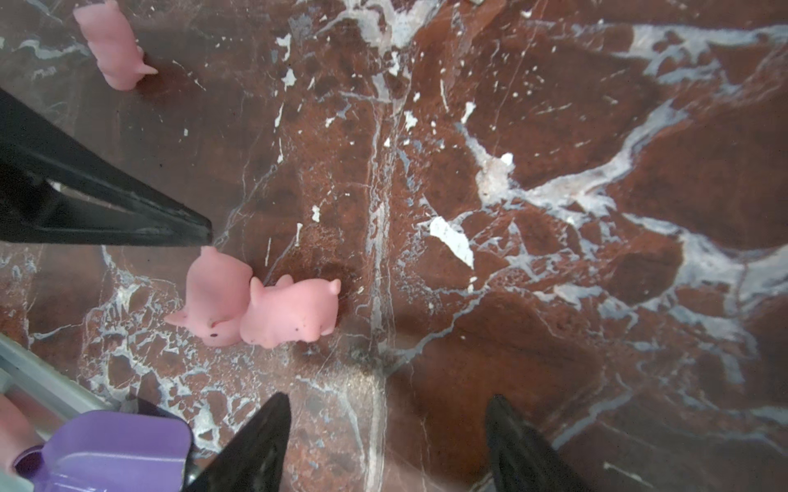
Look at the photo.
Q: Measuring sideways from the pink pig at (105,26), which edge of the frame, left or right, could a ruler reach in the shortest distance?
A: Left.
Q: If the goal is to get the purple shovel nearer the photo's vertical midline, should I tap its right or left side?
A: Left.
Q: As a diptych made by cutting this image in two, which panel omits the purple shovel, left or right?
A: Right.
Q: Starting a slow upward pan at the bottom of the picture, which would a viewer see before the other: the pink pig or the purple shovel?
A: The purple shovel.
Q: As the camera sees it, are both 'the gripper isn't left of the pink pig' and 'the pink pig isn't right of the gripper' true?
A: Yes.
